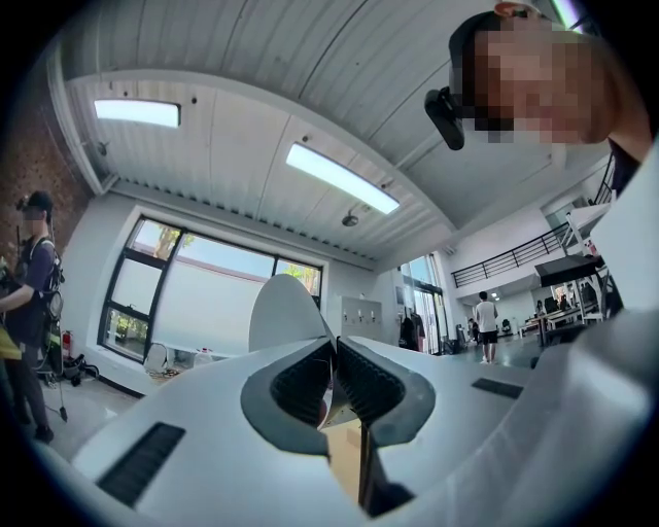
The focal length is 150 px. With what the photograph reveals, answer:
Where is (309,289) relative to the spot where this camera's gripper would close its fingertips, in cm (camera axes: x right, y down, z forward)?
(-41.6, 47.5, 278.2)

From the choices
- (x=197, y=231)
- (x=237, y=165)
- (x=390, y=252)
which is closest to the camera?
(x=237, y=165)

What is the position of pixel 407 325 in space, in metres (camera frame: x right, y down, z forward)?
(1.516, 1.275, 2.786)

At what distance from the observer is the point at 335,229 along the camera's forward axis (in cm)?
255.2

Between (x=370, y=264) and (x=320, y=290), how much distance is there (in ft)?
4.34

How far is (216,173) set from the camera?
1523mm

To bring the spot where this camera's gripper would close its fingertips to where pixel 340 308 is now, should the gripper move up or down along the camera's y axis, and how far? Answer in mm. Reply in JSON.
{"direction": "down", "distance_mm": 630}

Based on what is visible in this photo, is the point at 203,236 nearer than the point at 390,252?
Yes

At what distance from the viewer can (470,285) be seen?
5.68m

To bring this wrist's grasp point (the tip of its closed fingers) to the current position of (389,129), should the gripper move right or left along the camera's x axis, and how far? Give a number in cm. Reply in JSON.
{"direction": "right", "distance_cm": 52.8}

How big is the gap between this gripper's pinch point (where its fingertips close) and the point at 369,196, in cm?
154.0

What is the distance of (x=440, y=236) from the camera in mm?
2249

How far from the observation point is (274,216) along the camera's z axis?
7.565 ft

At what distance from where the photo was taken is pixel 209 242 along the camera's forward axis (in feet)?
7.24

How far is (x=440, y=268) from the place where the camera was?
627.4cm

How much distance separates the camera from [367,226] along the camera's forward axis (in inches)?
97.25

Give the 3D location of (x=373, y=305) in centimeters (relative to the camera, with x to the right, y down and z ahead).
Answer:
(74.2, 76.4, 262.8)

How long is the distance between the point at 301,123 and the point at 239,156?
791mm

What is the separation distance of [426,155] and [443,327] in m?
6.49

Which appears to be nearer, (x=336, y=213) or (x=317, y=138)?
(x=317, y=138)

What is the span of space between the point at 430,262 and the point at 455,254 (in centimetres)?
172.0

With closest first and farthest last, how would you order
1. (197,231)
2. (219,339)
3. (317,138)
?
(317,138)
(219,339)
(197,231)

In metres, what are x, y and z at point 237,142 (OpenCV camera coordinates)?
(-0.962, -1.230, 1.220)

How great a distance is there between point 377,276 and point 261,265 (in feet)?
8.36

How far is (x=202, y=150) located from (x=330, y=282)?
270.9 cm

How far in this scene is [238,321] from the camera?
2056mm
